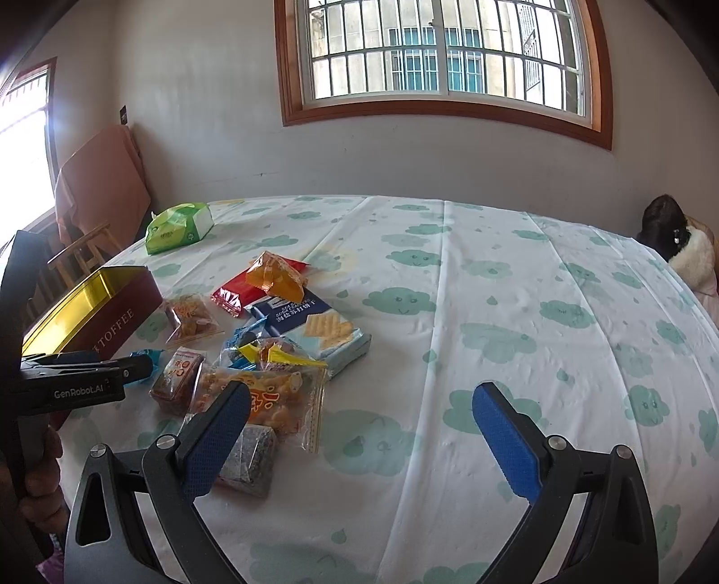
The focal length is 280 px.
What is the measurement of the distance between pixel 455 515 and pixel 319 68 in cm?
173.0

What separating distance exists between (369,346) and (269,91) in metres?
1.481

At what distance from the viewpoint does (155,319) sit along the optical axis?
265 mm

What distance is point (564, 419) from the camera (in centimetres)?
14.1

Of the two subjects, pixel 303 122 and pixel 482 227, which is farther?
pixel 303 122

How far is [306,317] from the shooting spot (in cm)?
22.7

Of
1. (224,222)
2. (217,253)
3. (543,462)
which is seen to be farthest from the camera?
(224,222)

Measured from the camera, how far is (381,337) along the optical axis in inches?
8.88

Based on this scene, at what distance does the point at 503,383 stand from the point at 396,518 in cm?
11.9

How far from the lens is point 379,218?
0.455 metres

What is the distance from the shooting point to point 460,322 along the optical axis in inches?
9.17

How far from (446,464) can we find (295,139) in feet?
4.702

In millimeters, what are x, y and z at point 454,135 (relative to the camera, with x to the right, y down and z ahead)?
(388, -699, 945)

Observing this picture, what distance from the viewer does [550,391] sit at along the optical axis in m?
0.162

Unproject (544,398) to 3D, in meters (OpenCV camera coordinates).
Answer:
(0.132, 0.067, 0.158)

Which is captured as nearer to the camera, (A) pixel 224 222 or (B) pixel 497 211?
(B) pixel 497 211

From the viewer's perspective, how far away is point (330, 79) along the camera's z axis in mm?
1119
